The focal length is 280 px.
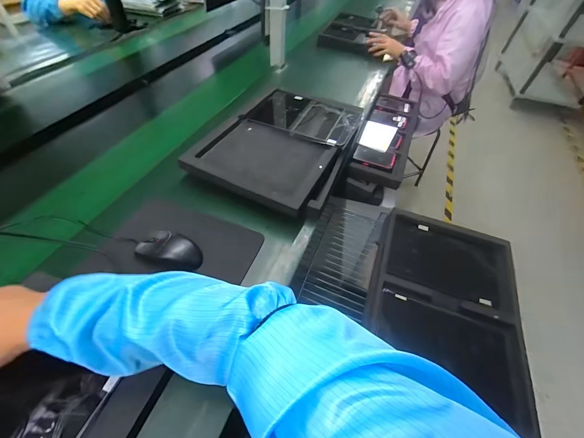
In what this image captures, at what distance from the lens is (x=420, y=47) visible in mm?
1196

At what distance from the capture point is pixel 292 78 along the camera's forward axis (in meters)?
1.401

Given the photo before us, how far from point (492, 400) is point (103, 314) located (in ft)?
2.092

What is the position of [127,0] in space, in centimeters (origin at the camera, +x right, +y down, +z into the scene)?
(-76.1, -100.9, 127.9)

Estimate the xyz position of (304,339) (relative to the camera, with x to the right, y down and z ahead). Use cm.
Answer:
(1.0, 9.7, 22.4)

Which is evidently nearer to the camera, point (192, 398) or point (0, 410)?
point (192, 398)

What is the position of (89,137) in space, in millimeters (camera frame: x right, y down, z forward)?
(-799, -322, 1090)

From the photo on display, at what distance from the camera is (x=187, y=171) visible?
0.629m

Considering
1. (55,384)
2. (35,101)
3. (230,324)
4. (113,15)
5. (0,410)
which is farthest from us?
(113,15)

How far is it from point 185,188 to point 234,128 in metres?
0.189

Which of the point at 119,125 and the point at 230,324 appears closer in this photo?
the point at 230,324

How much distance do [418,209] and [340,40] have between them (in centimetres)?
113.1

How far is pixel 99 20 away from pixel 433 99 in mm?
1532

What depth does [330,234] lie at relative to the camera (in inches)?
30.75

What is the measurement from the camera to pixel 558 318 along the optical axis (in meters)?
1.375

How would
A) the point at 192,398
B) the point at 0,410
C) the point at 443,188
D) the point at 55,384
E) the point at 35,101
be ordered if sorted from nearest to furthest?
the point at 192,398 → the point at 0,410 → the point at 55,384 → the point at 35,101 → the point at 443,188

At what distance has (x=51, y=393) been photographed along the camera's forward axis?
65.7 cm

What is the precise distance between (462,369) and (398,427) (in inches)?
19.12

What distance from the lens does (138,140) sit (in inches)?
29.49

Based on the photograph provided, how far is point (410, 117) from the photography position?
0.955m

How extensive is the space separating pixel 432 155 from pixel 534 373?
1.184m

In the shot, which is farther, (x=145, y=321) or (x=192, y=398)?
(x=192, y=398)

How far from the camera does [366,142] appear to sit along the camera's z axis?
0.832m
